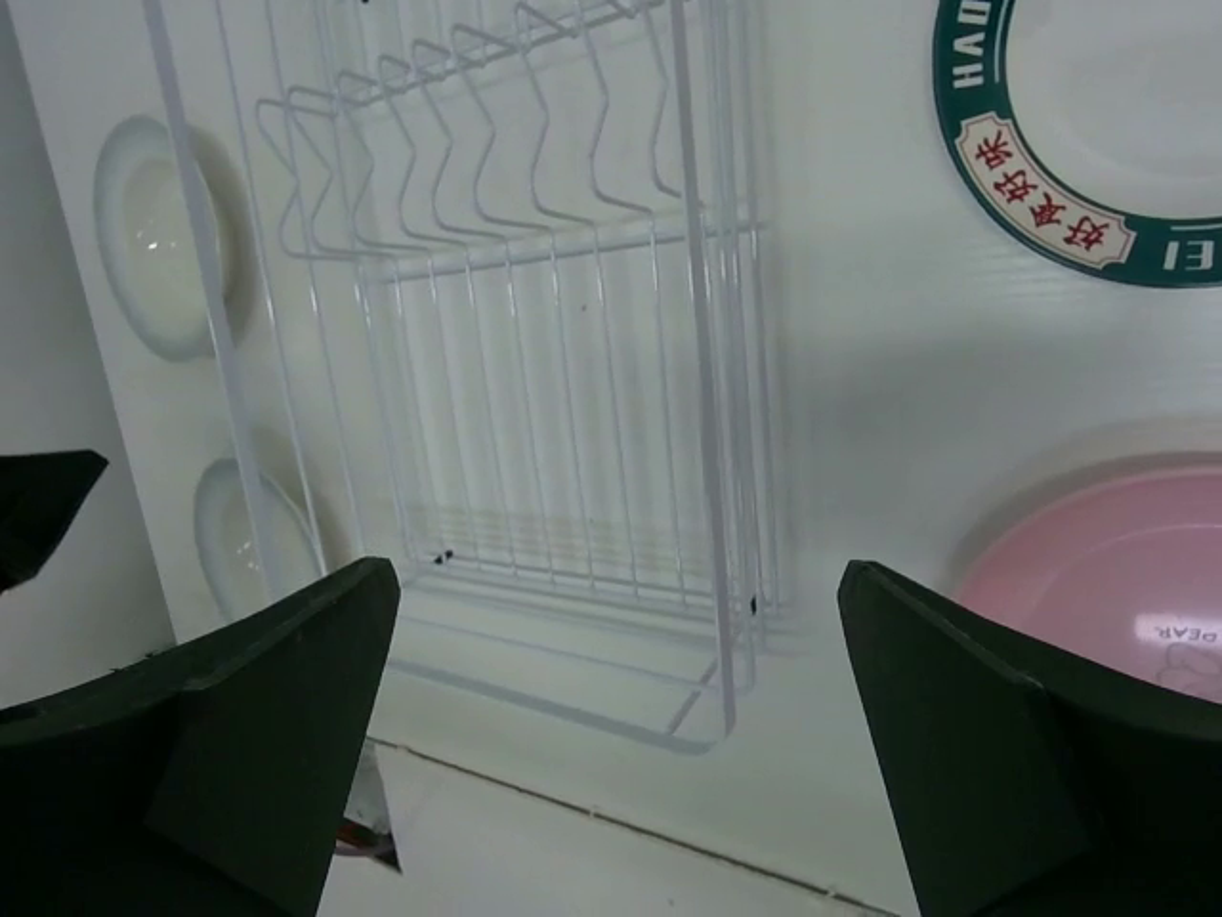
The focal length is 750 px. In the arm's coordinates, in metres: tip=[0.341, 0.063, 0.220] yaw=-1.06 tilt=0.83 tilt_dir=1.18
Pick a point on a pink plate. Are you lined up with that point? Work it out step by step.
Pink plate: at (1108, 554)
Spot straight below the gripper: (904, 413)
Error right in the image ≈ 0.084 m
Error up in the image ≈ -0.048 m
Image right, in the arm's axes = (cos(yaw), sin(yaw)) = (cos(-1.06), sin(-1.06)) = (0.489, -0.872)
Image up, in the arm's axes = (-sin(yaw), cos(yaw)) = (0.872, 0.489)
Move = error right × image right + error up × image up = 0.084 × (0.489, -0.872) + (-0.048) × (0.872, 0.489) = (-0.001, -0.097) m
Target = tip + move = (0.341, 0.063) + (-0.001, -0.097) = (0.340, -0.034) m
Distance to move = √((-0.001)² + (-0.097)²) = 0.097 m
Lined up (within 0.02 m)? 0.097 ≥ 0.02, so no
